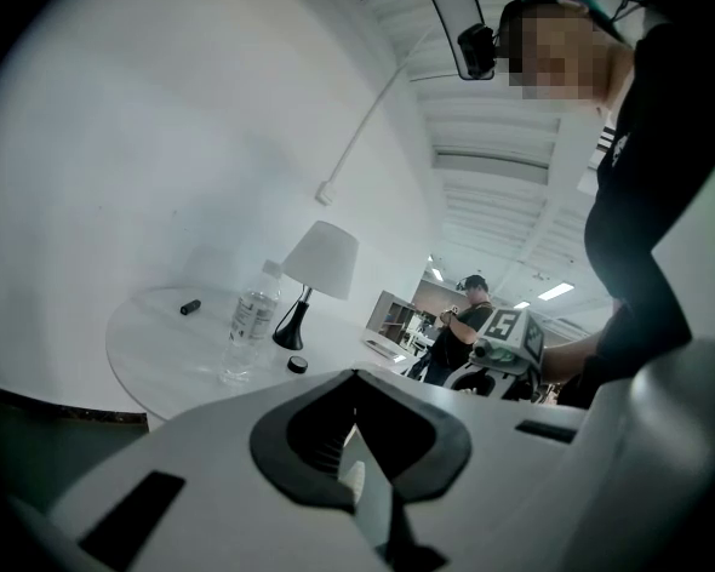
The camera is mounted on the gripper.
Is the point at x=428, y=222 more remote from the camera than the point at x=370, y=147? Reply YES or NO.
=> YES
Is the point at x=516, y=195 or the point at x=272, y=366 the nearer one? Reply in plain English.
=> The point at x=272, y=366 is the nearer one.
Is the point at x=205, y=255 more in the foreground than the point at x=416, y=138? Reply YES or NO.
=> YES
In this image, is the point at x=229, y=130 over 20 cm away from the camera? Reply YES or NO.
=> YES
I need the actual distance from the point at x=229, y=130 to the point at x=428, y=222, not the on-screen one. Reply in plain English.
=> 204.9 cm
